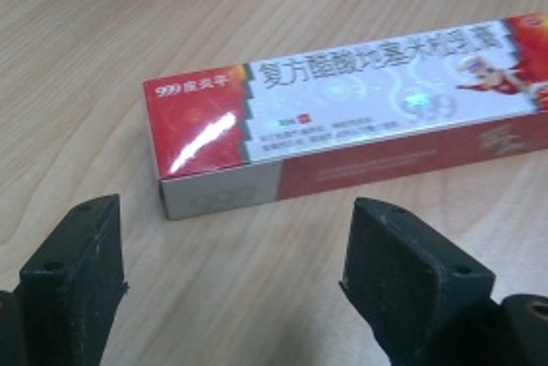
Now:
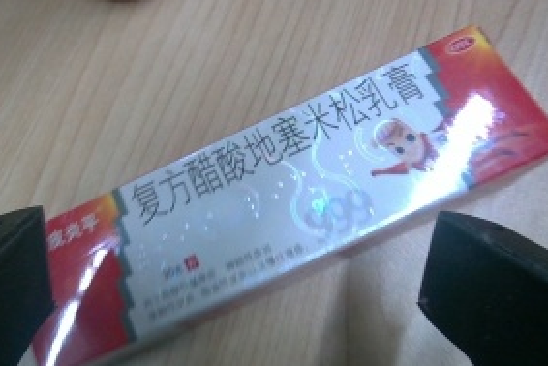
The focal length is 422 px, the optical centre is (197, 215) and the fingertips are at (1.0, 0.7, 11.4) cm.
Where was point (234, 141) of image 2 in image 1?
[348, 49]
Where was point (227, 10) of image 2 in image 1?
out of view
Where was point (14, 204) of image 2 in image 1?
[134, 88]
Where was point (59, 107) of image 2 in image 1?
[185, 32]
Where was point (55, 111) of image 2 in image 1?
[181, 33]
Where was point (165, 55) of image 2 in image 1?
[279, 15]
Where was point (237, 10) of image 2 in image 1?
out of view
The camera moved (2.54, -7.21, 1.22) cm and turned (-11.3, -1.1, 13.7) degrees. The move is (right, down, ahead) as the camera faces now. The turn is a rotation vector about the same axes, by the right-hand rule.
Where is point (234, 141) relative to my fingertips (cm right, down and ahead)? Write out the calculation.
Match in image 1: (348, 49)
Lens distortion: small
Without the rotation = (348, 49) rotated by (11.3, 1.1, -13.7) degrees = (315, -95)
Shift in y = -95 - 141 = -236 px
Pixels from centre = -95 - 215 = -310 px
Depth = (focal length · move down - pixels from centre · move ahead) / shift = (422 · (-7.21) - (-310) · 1.22) / (-236) = (-3042.62 - (-378.2)) / (-236) = -2664.42 / (-236) = 11.3 cm
Right of the camera = (x - centre x) · depth / focal length = (234 - 197) · 11.3 / 422 = 1.0 cm
Down from the camera = (y - centre y) · depth / focal length = (141 - 215) · 11.3 / 422 = -2.0 cm
Offset = (right, down, depth) - fingertips = (1.0, -2.0, 11.3) - (1.0, 0.7, 11.4) = (0.0, -2.7, -0.1) cm
Is that point where the fingertips would close? no
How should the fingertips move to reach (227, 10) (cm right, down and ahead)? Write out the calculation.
Match in image 1: out of view, so can't triangulate
Depth by eye ≈ 15.3 cm
Right of the camera = (x - centre x) · depth / focal length = (227 - 197) · 15.3 / 422 = 1.1 cm
Down from the camera = (y - centre y) · depth / focal length = (10 - 215) · 15.3 / 422 = -7.4 cm
Offset = (right, down, depth) - fingertips = (1.1, -7.4, 15.3) - (1.0, 0.7, 11.4) = (0.1, -8.1, 3.9) cm
Is that point where the fingertips would close? no
